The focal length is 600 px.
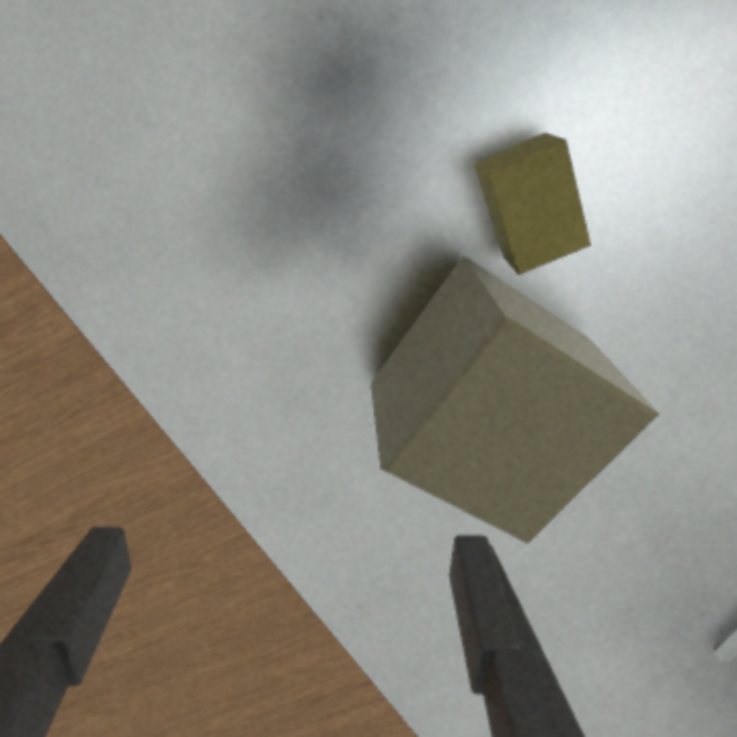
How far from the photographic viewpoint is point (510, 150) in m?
0.185

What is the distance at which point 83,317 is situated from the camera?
0.673 ft

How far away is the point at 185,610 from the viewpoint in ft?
3.819

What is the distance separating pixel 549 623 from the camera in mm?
285

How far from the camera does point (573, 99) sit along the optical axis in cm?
18.4

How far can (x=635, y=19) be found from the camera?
17.6 cm

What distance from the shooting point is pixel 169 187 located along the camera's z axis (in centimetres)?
18.8

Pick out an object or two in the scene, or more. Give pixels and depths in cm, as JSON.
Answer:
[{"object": "block", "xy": [534, 202], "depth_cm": 17.7}, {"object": "cube", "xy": [501, 405], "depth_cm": 16.4}]

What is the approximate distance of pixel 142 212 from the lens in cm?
19.1

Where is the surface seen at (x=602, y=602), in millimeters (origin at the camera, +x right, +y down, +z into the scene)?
(110, 111, 281)
